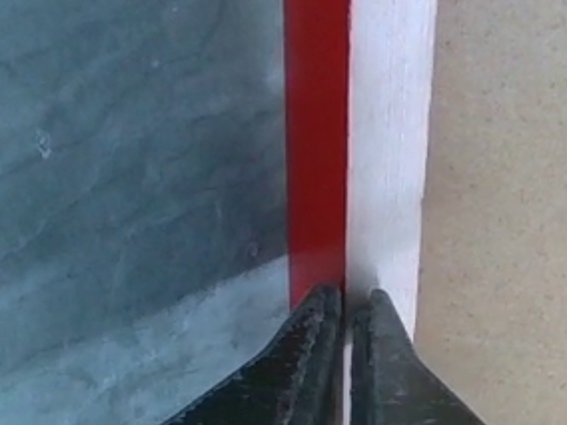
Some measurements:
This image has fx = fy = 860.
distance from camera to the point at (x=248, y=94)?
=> 14.2 centimeters
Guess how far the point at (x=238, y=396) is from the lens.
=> 9.5 centimeters
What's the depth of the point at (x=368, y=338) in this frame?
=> 11.5 centimeters
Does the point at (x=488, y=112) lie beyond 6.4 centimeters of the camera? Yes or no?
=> Yes
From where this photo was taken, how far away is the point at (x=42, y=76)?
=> 12.6 centimeters
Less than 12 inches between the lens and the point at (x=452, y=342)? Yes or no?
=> Yes
